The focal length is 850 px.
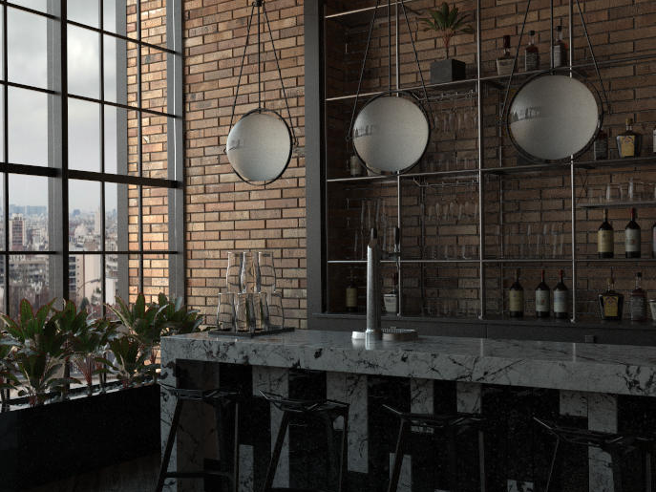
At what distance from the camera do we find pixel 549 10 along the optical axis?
18.2ft

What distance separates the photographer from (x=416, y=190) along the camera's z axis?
594 cm

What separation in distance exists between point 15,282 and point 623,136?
3.81 m

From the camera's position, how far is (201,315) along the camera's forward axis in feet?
20.5

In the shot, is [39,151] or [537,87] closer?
[537,87]

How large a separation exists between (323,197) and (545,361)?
302 centimetres

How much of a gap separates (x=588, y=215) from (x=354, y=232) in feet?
5.08

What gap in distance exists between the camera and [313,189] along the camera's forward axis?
5.97m

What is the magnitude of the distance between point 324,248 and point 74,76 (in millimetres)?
2102

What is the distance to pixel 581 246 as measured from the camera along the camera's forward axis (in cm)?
544

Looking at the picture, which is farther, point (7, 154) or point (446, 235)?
point (446, 235)

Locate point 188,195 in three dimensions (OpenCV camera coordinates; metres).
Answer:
(-1.09, -0.40, 6.59)

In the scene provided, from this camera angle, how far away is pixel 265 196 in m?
6.20

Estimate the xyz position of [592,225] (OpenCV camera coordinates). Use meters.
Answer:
(1.64, -0.12, 5.41)

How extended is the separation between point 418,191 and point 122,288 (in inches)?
88.1

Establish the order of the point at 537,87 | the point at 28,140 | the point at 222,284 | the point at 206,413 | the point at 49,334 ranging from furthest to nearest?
the point at 222,284 > the point at 28,140 > the point at 49,334 > the point at 206,413 > the point at 537,87

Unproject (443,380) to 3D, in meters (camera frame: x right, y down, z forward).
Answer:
(0.48, 0.57, 3.60)

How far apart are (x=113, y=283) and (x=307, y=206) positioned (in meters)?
1.51

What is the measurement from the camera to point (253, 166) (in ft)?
13.6

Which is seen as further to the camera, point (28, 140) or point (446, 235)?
point (446, 235)

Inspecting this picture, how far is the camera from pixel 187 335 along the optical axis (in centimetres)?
422

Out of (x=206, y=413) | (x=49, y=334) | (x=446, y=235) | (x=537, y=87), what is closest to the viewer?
(x=537, y=87)

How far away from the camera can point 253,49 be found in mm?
6258
